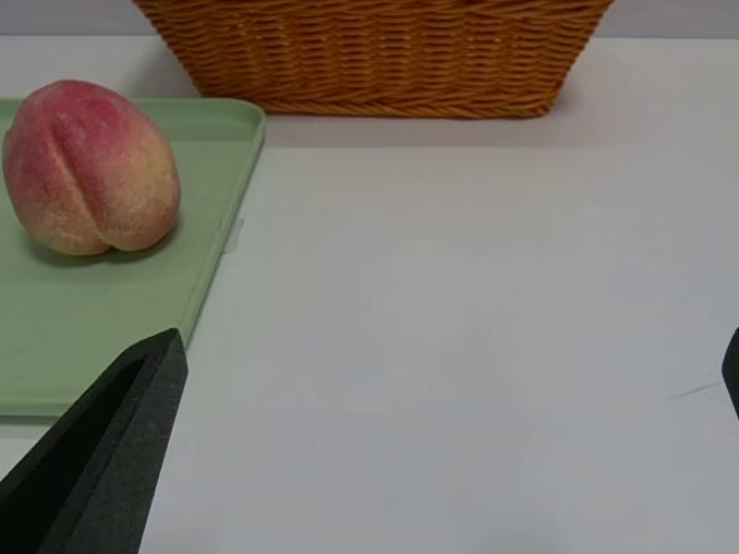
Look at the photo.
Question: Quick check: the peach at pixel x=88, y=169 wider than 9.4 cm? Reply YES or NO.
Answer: NO

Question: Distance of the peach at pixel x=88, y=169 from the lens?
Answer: 0.287 m

